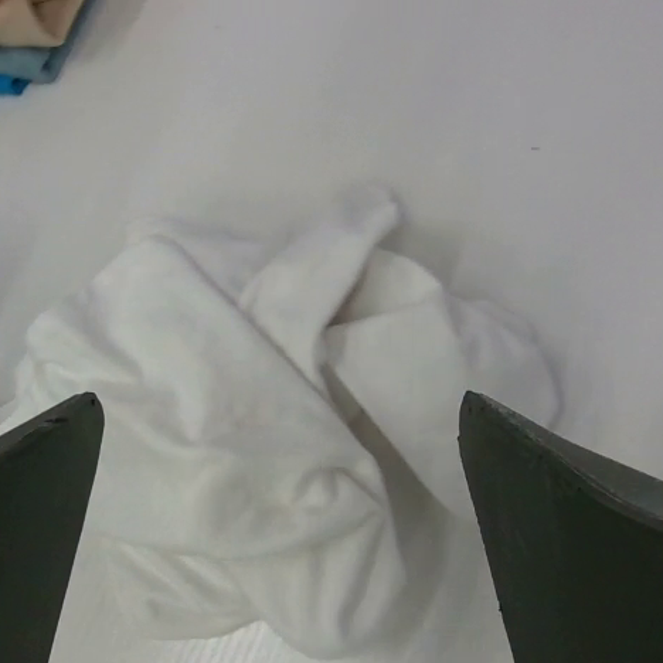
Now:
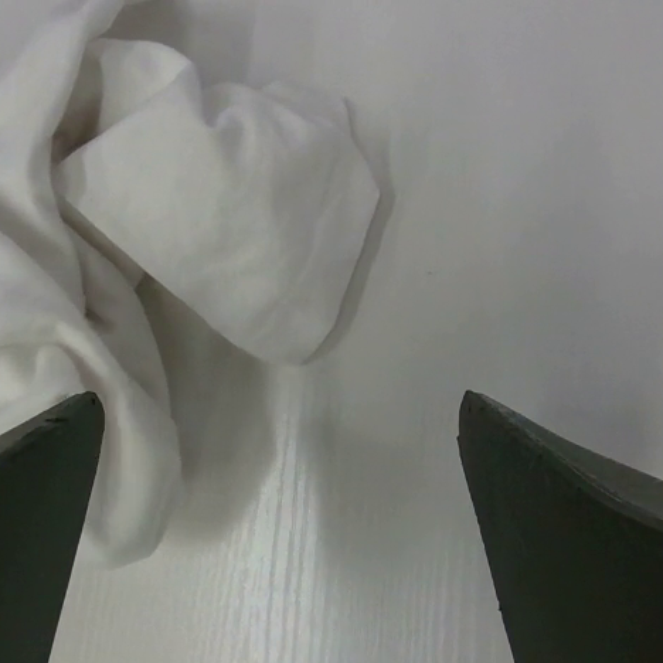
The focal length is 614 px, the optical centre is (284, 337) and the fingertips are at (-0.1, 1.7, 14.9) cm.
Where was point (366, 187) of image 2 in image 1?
[549, 397]
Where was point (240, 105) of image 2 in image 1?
[477, 325]
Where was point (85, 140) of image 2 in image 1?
[343, 321]
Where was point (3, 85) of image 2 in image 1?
[293, 267]
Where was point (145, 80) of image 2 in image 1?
[400, 287]
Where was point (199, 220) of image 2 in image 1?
[432, 400]
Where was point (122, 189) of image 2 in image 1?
[375, 365]
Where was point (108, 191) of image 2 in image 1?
[363, 364]
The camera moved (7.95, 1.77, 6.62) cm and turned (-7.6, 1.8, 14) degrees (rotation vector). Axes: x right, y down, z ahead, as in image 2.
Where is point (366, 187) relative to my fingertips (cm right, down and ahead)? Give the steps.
Match in image 1: (549, 397)
Lens distortion: small
With the camera's turn undone = (549, 397) rotated by (7.6, -1.8, -14) degrees = (524, 253)
Shift in x = 524 - 366 = 158 px
Pixels from centre = 524 - 284 = 240 px
Depth = (focal length * move right - pixels from centre * move ahead) / shift = (614 * 7.95 - 240 * 6.62) / 158 = (4881.3 - 1588.8) / 158 = 3292.5 / 158 = 20.8 cm
Right of the camera = (x - centre x) * depth / focal length = (366 - 284) * 20.8 / 614 = 2.8 cm
Down from the camera = (y - centre y) * depth / focal length = (187 - 337) * 20.8 / 614 = -5.1 cm
Offset = (right, down, depth) - fingertips = (2.8, -5.1, 20.8) - (-0.1, 1.7, 14.9) = (2.9, -6.8, 5.9) cm
Would the fingertips close on that exact spot? no
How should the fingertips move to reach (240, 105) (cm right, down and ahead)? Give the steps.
Match in image 1: (477, 325)
Lens distortion: small
With the camera's turn undone = (477, 325) rotated by (7.6, -1.8, -14) degrees = (441, 199)
Shift in x = 441 - 240 = 201 px
Pixels from centre = 441 - 284 = 157 px
Depth = (focal length * move right - pixels from centre * move ahead) / shift = (614 * 7.95 - 157 * 6.62) / 201 = (4881.3 - 1039.34) / 201 = 3841.96 / 201 = 19.1 cm
Right of the camera = (x - centre x) * depth / focal length = (240 - 284) * 19.1 / 614 = -1.4 cm
Down from the camera = (y - centre y) * depth / focal length = (105 - 337) * 19.1 / 614 = -7.2 cm
Offset = (right, down, depth) - fingertips = (-1.4, -7.2, 19.1) - (-0.1, 1.7, 14.9) = (-1.3, -8.9, 4.2) cm
Would the fingertips close on that exact spot? no
